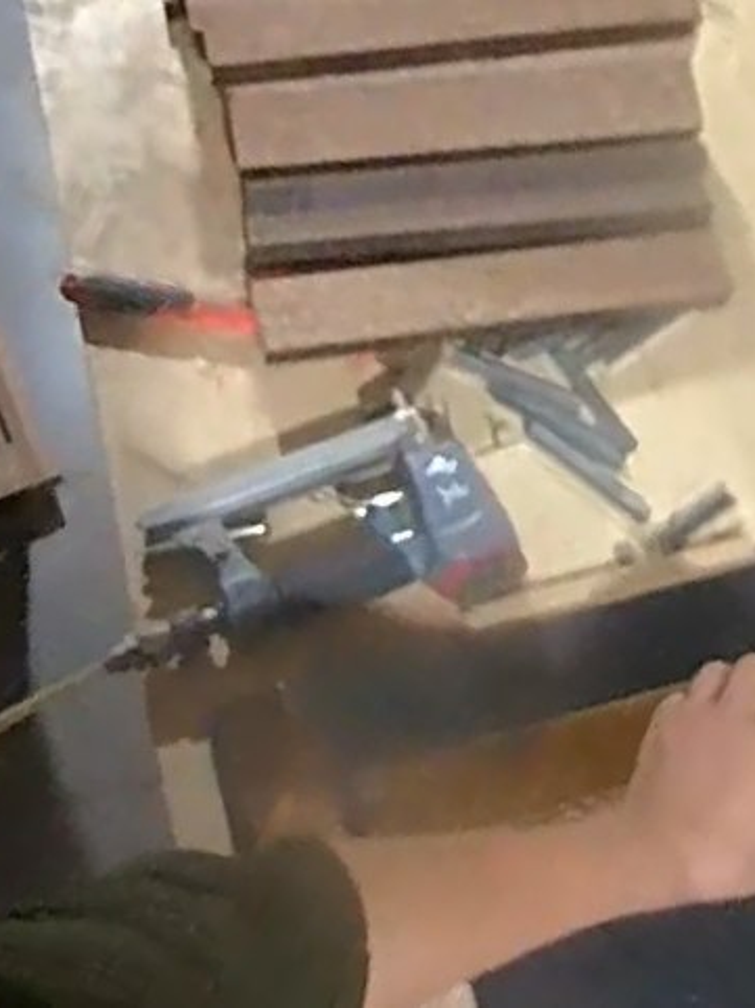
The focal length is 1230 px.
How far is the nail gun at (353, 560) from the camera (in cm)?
72.1
